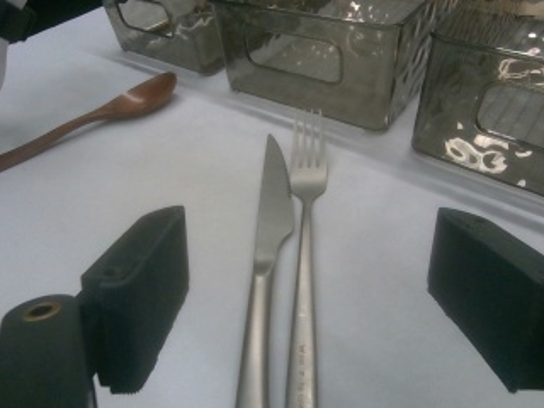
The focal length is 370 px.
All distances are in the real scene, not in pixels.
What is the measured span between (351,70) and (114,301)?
22.0 centimetres

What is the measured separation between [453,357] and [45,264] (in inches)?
8.74

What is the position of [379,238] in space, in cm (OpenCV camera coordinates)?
(6.0, 1.9, 20.4)

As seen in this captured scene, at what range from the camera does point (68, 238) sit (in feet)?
0.753

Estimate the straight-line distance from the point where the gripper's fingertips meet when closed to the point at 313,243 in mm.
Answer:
97

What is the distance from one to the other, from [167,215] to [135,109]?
0.816 ft

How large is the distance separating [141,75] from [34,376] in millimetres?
371

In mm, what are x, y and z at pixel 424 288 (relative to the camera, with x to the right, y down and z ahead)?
(75, 41, 180)

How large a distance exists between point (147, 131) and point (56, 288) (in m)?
0.145

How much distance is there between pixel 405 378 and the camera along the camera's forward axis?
0.153 metres

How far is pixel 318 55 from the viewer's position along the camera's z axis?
250 millimetres

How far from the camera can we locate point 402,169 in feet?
0.785

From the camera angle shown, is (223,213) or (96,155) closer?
(223,213)

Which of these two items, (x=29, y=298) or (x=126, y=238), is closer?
(x=126, y=238)

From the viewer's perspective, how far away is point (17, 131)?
0.324 metres

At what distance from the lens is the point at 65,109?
1.120 feet

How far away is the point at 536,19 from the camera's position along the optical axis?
1.192 ft

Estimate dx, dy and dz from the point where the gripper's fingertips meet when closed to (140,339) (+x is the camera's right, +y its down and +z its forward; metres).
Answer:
(-0.035, 0.019, -0.042)

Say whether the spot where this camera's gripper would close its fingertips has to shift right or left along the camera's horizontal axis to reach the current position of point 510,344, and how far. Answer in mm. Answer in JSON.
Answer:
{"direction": "right", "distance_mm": 36}

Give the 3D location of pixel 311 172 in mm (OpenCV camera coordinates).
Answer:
(27, -21, 245)

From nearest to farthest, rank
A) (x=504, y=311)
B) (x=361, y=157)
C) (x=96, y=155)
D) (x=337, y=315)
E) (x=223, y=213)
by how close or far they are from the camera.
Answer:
1. (x=504, y=311)
2. (x=337, y=315)
3. (x=223, y=213)
4. (x=361, y=157)
5. (x=96, y=155)

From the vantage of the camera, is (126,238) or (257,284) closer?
(126,238)

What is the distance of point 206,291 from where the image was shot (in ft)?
0.632

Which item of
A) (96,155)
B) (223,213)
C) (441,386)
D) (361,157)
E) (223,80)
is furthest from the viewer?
(223,80)

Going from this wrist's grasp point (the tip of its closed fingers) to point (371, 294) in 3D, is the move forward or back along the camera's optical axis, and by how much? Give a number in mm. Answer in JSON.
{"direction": "forward", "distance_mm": 69}

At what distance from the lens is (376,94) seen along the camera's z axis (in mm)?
243

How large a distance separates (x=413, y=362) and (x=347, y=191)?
107 mm
